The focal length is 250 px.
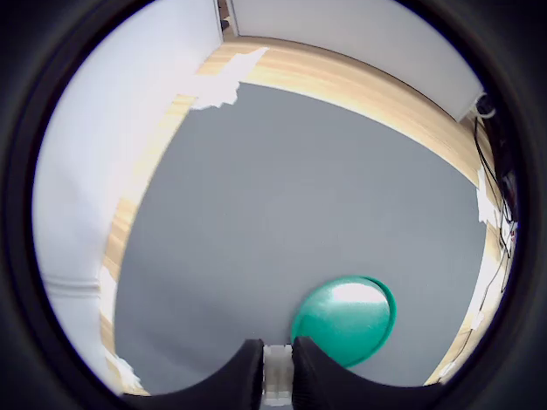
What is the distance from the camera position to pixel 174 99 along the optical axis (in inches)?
8.82

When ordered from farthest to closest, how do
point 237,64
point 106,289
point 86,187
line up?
point 237,64
point 106,289
point 86,187

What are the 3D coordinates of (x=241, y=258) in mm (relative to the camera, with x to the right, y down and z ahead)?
(-23, 39, 180)

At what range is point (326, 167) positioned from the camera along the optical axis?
0.641ft

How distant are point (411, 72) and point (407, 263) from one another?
220 millimetres

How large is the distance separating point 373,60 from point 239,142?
196 mm

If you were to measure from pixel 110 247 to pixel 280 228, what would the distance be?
0.170m

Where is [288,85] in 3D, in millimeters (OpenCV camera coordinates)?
(15, -120, 220)

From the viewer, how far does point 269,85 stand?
0.221m

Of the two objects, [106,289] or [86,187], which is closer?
[86,187]

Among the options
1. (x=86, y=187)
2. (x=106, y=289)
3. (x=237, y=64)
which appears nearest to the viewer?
(x=86, y=187)

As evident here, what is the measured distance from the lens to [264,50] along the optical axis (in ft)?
0.786

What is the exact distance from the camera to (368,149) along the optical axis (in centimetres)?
19.9

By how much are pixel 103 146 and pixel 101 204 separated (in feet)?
0.187

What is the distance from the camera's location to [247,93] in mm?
219

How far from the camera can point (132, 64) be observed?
12.6 centimetres

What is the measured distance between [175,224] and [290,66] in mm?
200

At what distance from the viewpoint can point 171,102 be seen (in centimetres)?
22.3

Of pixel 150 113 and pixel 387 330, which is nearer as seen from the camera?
pixel 387 330

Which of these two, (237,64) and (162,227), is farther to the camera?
(237,64)

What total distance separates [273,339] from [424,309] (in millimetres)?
140

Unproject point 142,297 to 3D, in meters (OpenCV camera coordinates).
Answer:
(-0.117, 0.082, 0.172)

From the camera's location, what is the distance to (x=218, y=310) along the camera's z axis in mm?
169
